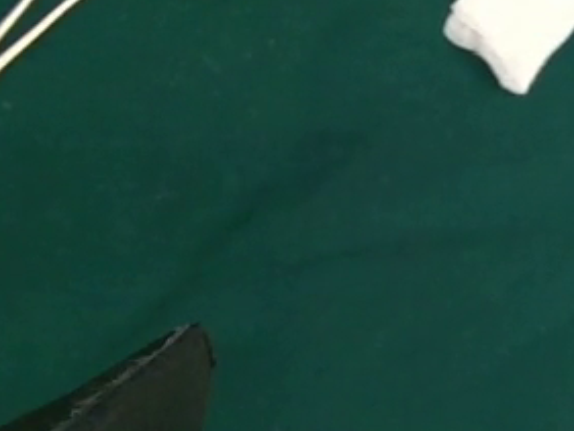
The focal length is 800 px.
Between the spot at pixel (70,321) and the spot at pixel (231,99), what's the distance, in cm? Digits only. 9.0
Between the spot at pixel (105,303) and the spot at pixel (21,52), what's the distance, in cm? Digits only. 8.3
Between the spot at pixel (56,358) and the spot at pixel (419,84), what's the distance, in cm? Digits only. 16.1
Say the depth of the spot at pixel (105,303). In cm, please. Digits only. 27.7
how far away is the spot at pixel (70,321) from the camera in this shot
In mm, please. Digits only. 273
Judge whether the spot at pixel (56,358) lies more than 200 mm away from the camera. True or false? true
